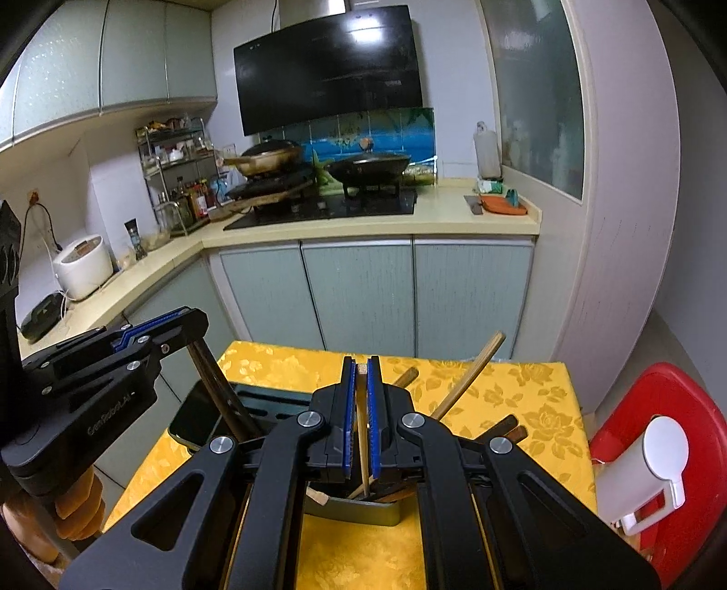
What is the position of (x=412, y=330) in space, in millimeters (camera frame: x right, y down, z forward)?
(184, 115, 988)

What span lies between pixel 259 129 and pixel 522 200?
1161mm

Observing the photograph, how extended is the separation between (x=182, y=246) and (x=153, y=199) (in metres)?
0.424

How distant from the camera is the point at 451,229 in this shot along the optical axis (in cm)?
76.3

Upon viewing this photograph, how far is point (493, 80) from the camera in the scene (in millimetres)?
853

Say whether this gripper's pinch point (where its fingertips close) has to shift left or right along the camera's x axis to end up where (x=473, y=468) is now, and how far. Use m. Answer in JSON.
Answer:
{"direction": "right", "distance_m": 0.030}

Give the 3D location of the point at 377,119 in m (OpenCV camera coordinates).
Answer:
(0.075, -0.818, 1.096)

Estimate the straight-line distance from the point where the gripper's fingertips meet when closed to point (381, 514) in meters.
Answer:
0.176

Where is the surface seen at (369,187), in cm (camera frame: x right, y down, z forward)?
(3.3, -44.8, 107.6)

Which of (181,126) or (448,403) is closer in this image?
(448,403)

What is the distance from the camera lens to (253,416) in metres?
0.211

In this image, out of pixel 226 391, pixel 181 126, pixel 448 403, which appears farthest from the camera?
pixel 181 126

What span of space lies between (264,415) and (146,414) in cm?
84.5

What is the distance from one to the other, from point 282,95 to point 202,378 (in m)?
1.278

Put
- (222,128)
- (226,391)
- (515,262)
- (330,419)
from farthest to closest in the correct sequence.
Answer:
(222,128) → (515,262) → (226,391) → (330,419)

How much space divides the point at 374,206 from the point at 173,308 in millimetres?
815

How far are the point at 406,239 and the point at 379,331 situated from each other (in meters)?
0.366

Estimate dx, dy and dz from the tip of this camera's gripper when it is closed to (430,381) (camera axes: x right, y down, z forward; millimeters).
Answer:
(110, 95, 292)

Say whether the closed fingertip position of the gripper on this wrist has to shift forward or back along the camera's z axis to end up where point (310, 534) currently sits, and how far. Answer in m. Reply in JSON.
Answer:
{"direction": "forward", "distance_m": 0.105}

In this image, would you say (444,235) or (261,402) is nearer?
(261,402)

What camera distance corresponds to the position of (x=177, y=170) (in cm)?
108.3

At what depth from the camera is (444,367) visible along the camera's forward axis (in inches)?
17.30

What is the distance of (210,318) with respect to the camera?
1.053 m

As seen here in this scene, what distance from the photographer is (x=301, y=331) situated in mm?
1111

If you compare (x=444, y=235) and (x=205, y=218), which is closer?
(x=444, y=235)

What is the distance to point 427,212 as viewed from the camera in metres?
0.850

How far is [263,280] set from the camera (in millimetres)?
1011
